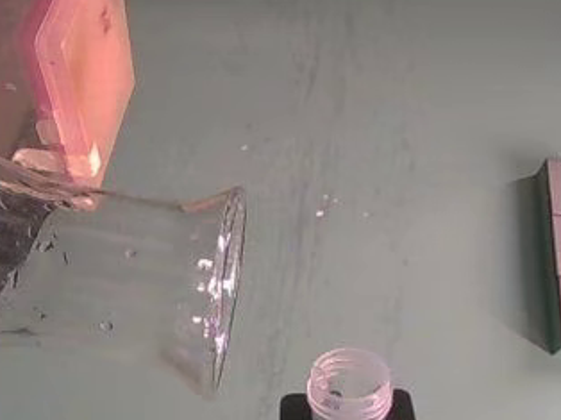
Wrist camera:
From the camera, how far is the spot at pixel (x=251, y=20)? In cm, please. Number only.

101.3

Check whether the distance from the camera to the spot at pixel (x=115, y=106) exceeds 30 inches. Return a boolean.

False

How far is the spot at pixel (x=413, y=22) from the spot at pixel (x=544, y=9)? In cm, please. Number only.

22.0

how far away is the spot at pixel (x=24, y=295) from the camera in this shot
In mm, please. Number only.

134

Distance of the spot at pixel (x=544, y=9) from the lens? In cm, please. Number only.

107.2

